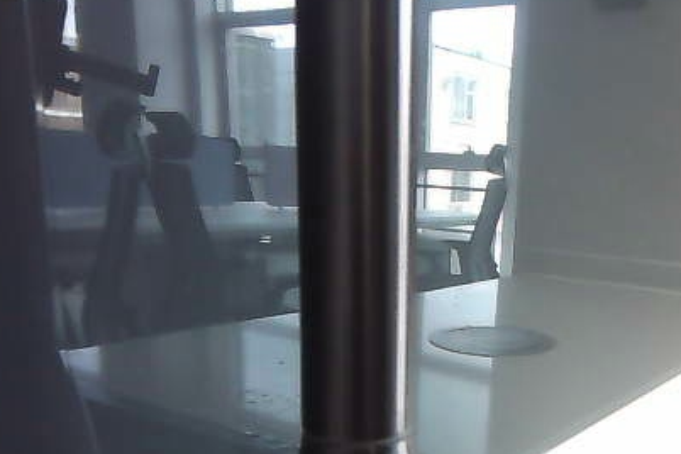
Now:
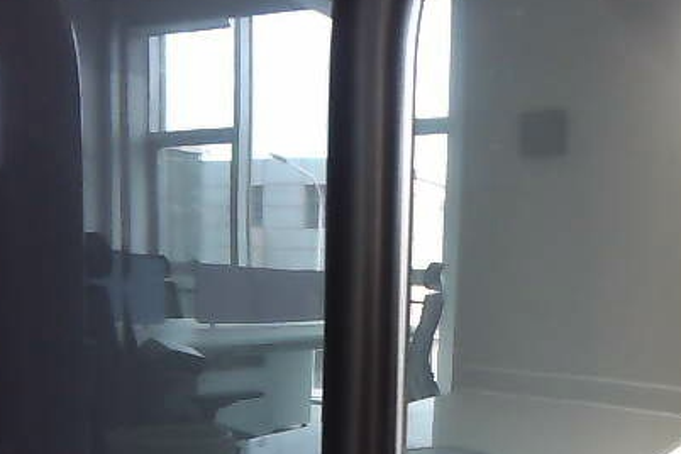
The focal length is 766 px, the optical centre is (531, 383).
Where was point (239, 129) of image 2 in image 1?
out of view
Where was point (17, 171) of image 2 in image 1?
out of view
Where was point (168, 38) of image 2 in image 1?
out of view
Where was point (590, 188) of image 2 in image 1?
[671, 11]
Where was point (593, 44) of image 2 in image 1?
out of view
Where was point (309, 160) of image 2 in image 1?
out of view
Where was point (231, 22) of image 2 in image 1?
out of view
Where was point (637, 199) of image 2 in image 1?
out of view
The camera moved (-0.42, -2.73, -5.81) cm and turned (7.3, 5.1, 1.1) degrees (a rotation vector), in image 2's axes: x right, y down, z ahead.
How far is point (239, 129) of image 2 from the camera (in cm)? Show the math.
In image 1: out of view, so can't triangulate
Depth by eye ≈ 27.0 cm
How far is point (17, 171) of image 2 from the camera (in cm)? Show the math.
In image 1: out of view, so can't triangulate
Depth by eye ≈ 20.2 cm
